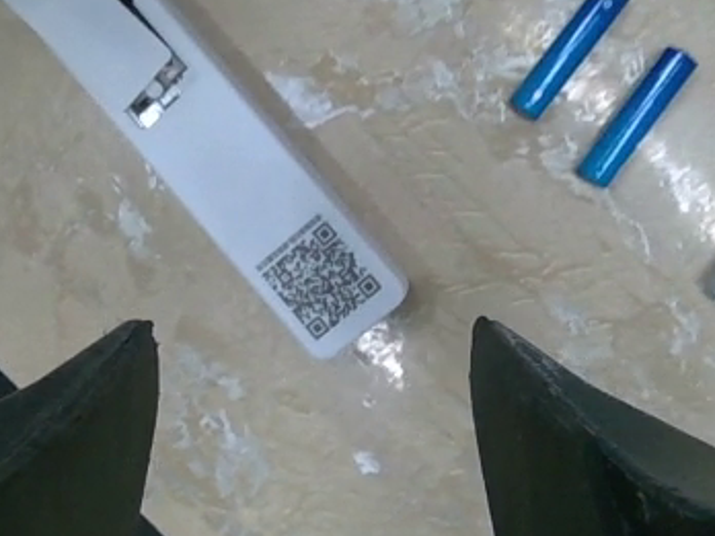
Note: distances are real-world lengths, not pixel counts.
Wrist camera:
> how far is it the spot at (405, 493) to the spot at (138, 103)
Best guess: 5.8 inches.
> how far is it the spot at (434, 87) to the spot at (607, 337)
Best guess: 3.6 inches.
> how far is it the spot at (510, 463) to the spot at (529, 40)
Best guess: 6.1 inches.
